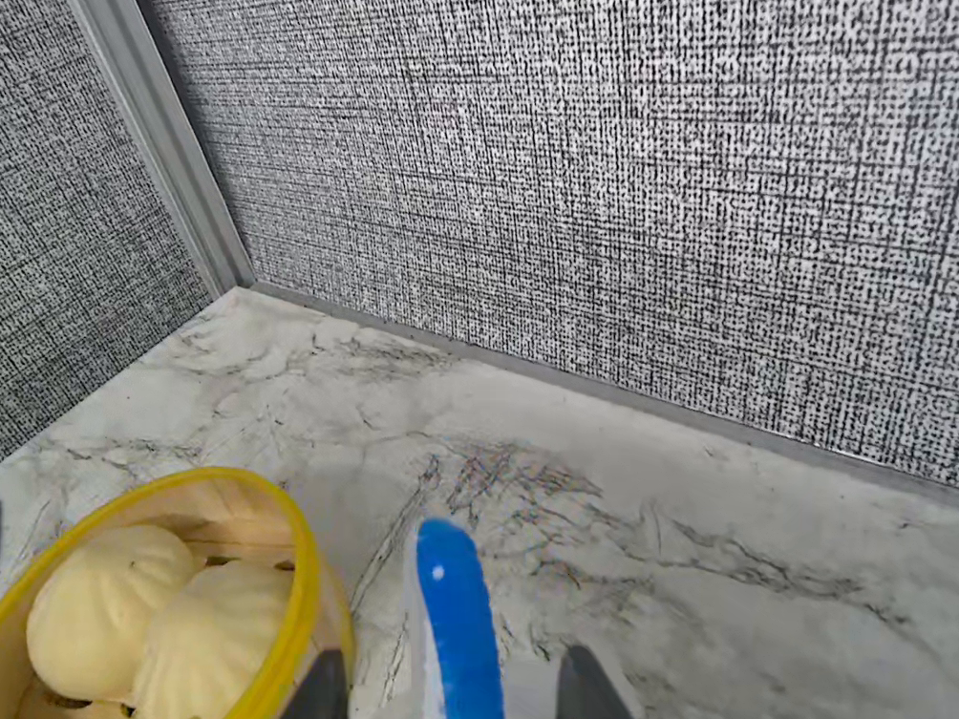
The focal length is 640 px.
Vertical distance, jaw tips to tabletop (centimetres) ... 20
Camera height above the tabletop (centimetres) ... 30
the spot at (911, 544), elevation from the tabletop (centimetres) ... 0
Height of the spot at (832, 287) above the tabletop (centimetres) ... 10
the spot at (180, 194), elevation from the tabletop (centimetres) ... 10
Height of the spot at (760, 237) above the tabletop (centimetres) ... 12
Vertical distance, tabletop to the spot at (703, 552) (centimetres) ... 0
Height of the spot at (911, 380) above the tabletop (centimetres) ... 6
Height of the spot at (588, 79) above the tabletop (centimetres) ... 19
